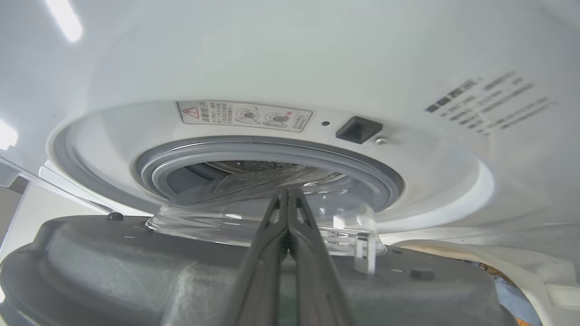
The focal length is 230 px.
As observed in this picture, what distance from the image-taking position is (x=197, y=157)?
7.53 inches

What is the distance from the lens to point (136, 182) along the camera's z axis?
0.911 ft

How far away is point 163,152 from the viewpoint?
203 millimetres

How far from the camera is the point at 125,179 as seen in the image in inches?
10.82
